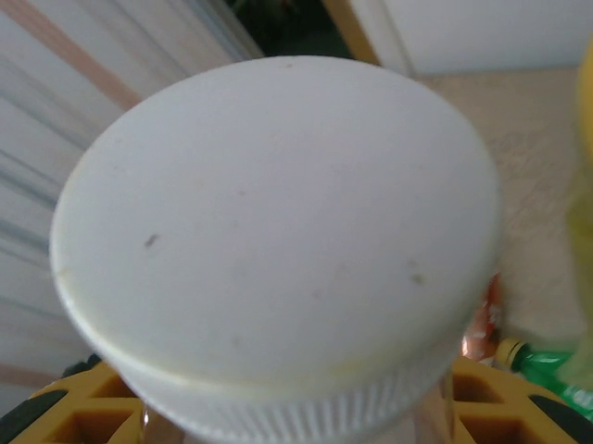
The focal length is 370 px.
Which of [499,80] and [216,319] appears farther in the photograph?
[499,80]

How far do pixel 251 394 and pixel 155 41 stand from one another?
762 mm

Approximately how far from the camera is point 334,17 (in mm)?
671

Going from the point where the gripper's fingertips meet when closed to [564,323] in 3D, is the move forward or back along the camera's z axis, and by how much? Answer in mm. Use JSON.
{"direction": "forward", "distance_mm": 267}

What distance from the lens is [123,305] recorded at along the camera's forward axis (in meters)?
0.048

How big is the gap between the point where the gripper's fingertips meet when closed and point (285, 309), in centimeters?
5.3

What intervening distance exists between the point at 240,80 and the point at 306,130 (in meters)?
0.021

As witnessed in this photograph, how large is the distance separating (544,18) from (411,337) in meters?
0.616

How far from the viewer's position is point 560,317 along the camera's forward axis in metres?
0.365

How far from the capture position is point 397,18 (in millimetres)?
614

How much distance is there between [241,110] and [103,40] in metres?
0.693

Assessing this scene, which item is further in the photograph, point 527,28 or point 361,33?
point 361,33

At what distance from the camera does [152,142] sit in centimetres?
6.5

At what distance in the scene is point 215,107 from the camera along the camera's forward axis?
6.8cm

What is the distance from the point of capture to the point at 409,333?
0.145ft

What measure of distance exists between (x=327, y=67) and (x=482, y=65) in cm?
65.0

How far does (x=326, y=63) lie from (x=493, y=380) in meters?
0.068

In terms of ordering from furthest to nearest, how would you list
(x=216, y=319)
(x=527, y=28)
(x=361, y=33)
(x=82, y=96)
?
(x=361, y=33) → (x=82, y=96) → (x=527, y=28) → (x=216, y=319)

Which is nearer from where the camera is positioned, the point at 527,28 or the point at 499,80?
the point at 527,28

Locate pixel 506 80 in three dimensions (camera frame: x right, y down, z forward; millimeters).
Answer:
(321, -211, 549)

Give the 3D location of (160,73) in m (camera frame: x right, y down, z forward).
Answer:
(-0.254, -0.278, 0.690)

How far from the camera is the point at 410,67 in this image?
689 millimetres

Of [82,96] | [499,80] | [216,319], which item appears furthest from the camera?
[82,96]

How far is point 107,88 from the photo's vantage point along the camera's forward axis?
25.12 inches

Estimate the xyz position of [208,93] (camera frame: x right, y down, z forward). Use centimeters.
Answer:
(-1.7, -2.5, 7.2)

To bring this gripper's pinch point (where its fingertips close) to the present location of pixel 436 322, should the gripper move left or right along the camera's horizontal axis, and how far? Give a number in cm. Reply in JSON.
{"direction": "right", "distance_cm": 1.7}

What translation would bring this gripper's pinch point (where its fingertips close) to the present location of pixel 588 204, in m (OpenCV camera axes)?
(0.321, -0.050, 0.302)
